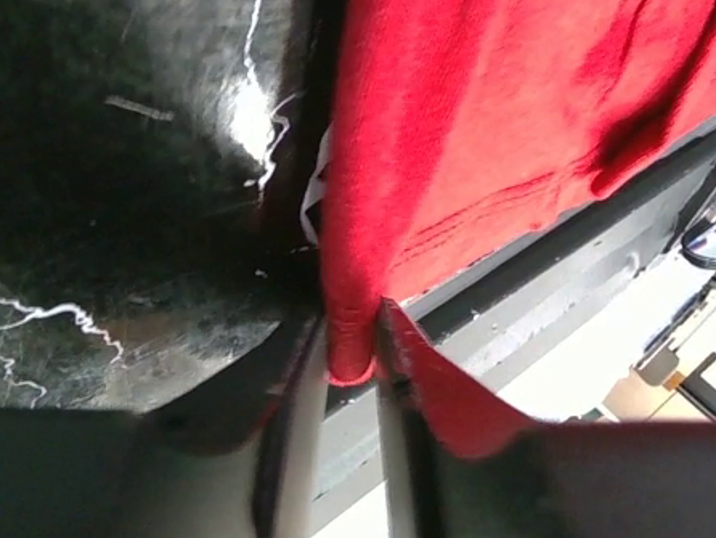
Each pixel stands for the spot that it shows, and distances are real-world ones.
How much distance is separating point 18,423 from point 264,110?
0.230ft

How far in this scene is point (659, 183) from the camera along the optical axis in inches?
12.03

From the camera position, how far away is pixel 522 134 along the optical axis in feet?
0.51

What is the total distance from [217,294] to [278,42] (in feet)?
0.17

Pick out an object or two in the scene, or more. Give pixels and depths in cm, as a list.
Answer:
- red cloth (511, 48): 12.7 cm

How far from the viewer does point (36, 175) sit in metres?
0.08

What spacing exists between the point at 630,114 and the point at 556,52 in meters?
0.06

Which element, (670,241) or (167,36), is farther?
(670,241)

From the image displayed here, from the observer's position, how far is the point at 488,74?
127 mm

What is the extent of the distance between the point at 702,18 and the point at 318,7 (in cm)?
14.4

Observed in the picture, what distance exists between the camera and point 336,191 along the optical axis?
4.46 inches

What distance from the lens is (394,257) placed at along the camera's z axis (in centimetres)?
13.5

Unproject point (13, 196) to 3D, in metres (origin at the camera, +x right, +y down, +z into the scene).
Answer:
(-0.044, -0.009, 0.078)

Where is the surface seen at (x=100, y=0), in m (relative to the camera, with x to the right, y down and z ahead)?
(-0.029, -0.030, 0.067)

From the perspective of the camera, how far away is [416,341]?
0.368 feet

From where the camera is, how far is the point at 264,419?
77 millimetres

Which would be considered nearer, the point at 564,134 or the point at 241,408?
the point at 241,408

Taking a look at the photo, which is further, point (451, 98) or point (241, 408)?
point (451, 98)
